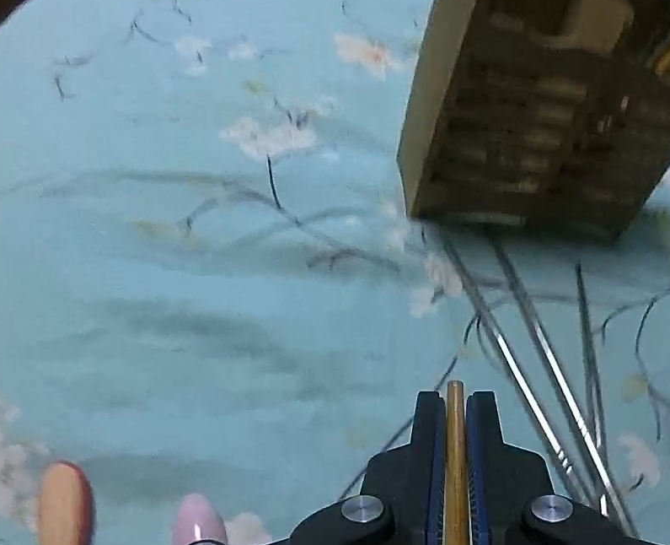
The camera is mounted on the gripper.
Comparing how far the spot at pixel (276, 304) and the spot at pixel (235, 504) are from the camera, the farther is the spot at pixel (276, 304).
From the viewpoint of this photo, the spot at pixel (427, 517) is 8.0 cm away.
Measured from the camera, the spot at pixel (471, 101) is 21.8 cm away.
Looking through the camera, the spot at pixel (285, 484) is about 18.1 cm away.
The spot at pixel (538, 398) sits 21.4 cm from the camera.
In the real scene, the spot at pixel (285, 484) and the spot at pixel (471, 101) are separated by 17.7 cm, point to point.
As far as I can tell, the spot at pixel (559, 423) is 20.6 cm from the camera.
